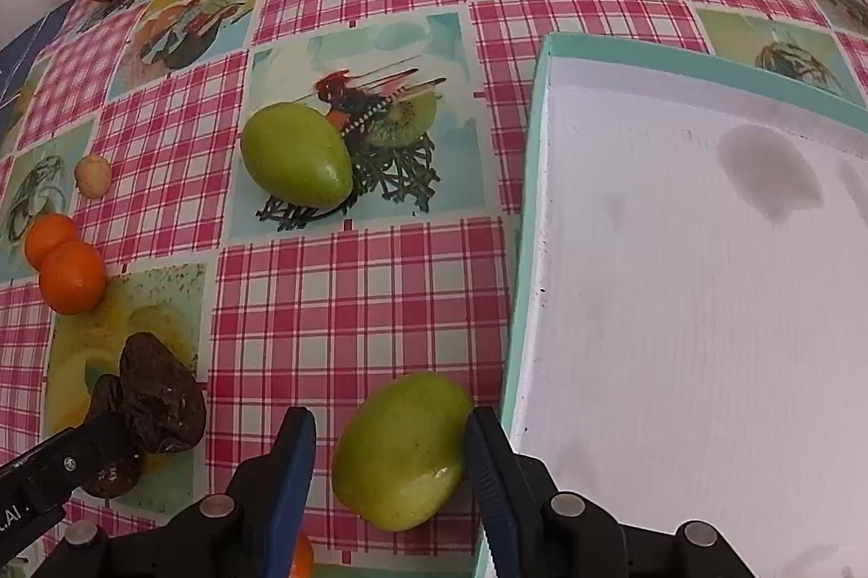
Suppose the image were accidentally flipped horizontally. Would the small orange at (73, 278) then show up to the left or right of the green fruit at (398, 458)?
A) left
B) right
B)

With x growing to the right, is centre_x minus the small orange at (73, 278)'s x less than zero?
A) no
B) yes
A)

To centre the tray at (747, 340) in the next shot, should the wrist yaw left or right?
A) right
B) left
A)

